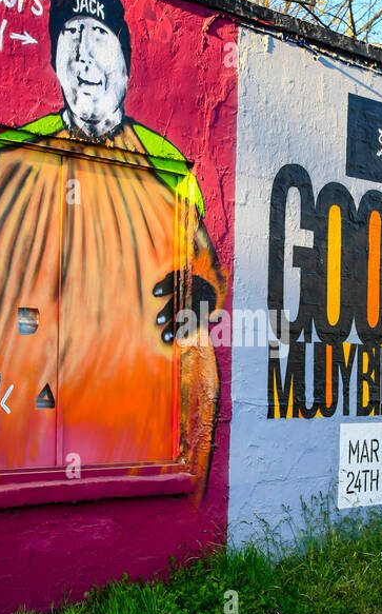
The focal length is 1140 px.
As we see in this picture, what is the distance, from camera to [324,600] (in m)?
7.46

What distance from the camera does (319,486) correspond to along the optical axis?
855cm

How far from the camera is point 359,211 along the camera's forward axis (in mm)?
9094

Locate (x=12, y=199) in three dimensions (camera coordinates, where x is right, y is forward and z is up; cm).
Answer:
(-101, 656, 60)

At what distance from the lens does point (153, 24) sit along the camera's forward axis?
7.53m

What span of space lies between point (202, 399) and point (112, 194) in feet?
4.99

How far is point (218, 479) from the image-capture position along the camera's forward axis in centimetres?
775

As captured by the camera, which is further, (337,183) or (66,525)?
(337,183)

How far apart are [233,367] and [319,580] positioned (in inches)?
62.5

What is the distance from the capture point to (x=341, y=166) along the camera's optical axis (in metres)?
8.95

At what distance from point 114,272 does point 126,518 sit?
153 cm

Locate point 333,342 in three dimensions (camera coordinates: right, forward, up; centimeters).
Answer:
(109, 876, -28)

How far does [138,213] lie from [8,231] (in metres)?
1.09

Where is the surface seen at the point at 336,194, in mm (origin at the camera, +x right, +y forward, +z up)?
(1123, 8873, 867)

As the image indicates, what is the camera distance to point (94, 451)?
6996 mm

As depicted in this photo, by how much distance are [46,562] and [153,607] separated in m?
0.70

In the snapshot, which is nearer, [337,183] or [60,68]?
[60,68]

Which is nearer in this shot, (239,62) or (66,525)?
(66,525)

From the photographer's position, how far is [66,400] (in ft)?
22.4

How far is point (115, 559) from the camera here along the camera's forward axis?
693 centimetres

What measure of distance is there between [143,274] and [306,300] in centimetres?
169
